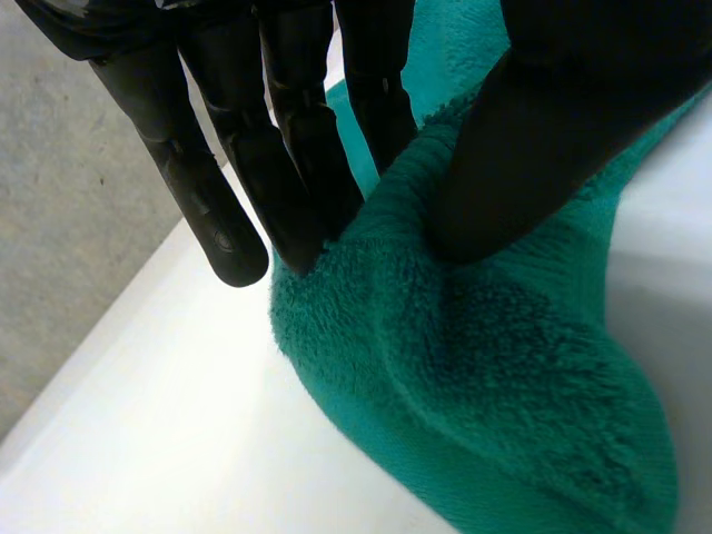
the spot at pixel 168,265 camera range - 0.467 m
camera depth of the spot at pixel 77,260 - 0.534 m
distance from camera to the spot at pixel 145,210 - 0.562 m
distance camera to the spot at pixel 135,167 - 0.546 m
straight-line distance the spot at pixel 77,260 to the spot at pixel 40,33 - 0.255 m
